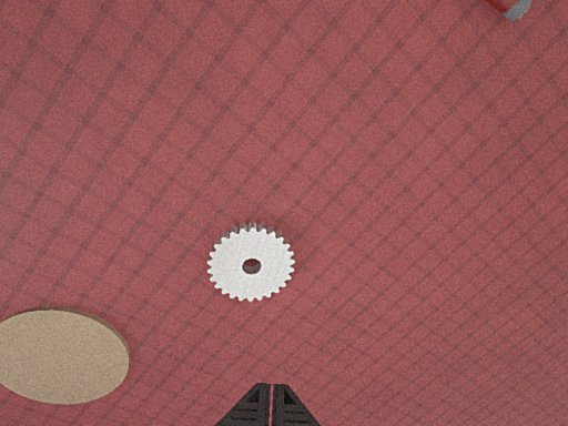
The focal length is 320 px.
- Does pixel (311, 48) or pixel (242, 206) sit farther from the camera?
A. pixel (242, 206)
B. pixel (311, 48)
- A.
- Does the coaster at (61, 355) or pixel (486, 59) sit farther from the camera?
A. pixel (486, 59)
B. the coaster at (61, 355)
- B.
- Does pixel (22, 102) or pixel (286, 324) sit farther from the camera?
A. pixel (286, 324)
B. pixel (22, 102)
- A.
- Does pixel (558, 261) or pixel (406, 226) sit farther from the camera?
A. pixel (406, 226)
B. pixel (558, 261)
- B.
- What's the camera depth reading for the gear at (250, 246)?
A. 104 millimetres
B. 199 millimetres
C. 383 millimetres
D. 736 millimetres
- B.
